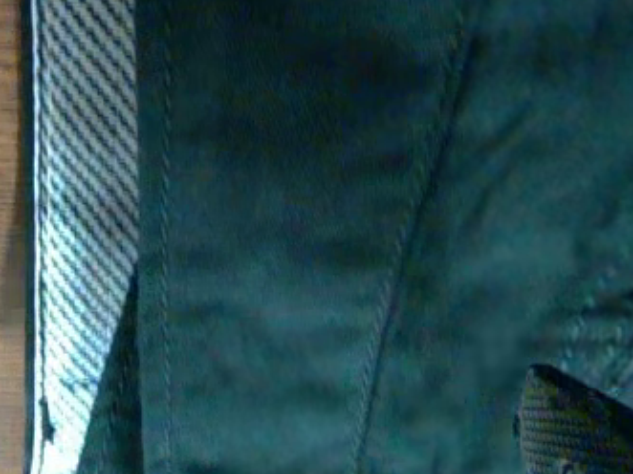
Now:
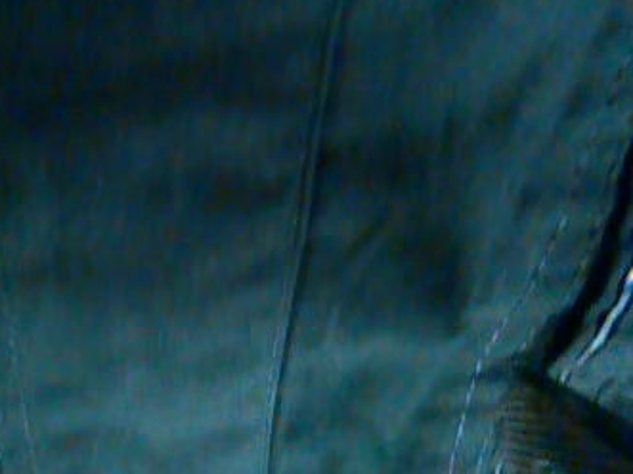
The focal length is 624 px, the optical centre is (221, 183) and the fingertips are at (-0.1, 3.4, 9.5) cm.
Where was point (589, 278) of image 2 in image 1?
out of view
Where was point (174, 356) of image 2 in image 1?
[307, 235]
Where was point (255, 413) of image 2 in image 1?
[370, 314]
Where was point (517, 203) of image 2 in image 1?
out of view
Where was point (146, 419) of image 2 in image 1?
[269, 303]
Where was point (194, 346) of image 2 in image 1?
[325, 230]
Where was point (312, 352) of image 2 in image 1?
[433, 257]
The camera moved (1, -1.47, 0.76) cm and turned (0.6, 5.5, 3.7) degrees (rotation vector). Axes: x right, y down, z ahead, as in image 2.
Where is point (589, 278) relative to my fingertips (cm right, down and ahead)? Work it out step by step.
Match in image 1: out of view, so can't triangulate
Depth by eye: about 10.7 cm
Right of the camera = (x - centre x) * depth / focal length = (589 - 221) * 10.7 / 624 = 6.3 cm
Down from the camera = (y - centre y) * depth / focal length = (278 - 183) * 10.7 / 624 = 1.6 cm
From the fingertips = (right, down, depth) - fingertips = (6.3, 1.6, 10.7) - (-0.1, 3.4, 9.5) = (6.4, -1.8, 1.2) cm
Between the fingers? no
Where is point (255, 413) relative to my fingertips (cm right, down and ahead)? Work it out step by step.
Match in image 1: (370, 314)
Lens distortion: small
Corrected for the turn = (370, 314) rotated by (-0.6, -5.5, -3.7) degrees = (316, 311)
Parallax in y = 311 - 413 = -102 px
Pixels from centre = 311 - 183 = 128 px
Depth = (focal length * move down - pixels from centre * move ahead) / parallax = (624 * (-1.47) - 128 * 0.76) / (-102) = (-917.28 - 97.28) / (-102) = -1014.56 / (-102) = 9.9 cm
Right of the camera = (x - centre x) * depth / focal length = (255 - 221) * 9.9 / 624 = 0.5 cm
Down from the camera = (y - centre y) * depth / focal length = (413 - 183) * 9.9 / 624 = 3.6 cm
From the fingertips = (right, down, depth) - fingertips = (0.5, 3.6, 9.9) - (-0.1, 3.4, 9.5) = (0.6, 0.2, 0.4) cm
Between the fingers? yes
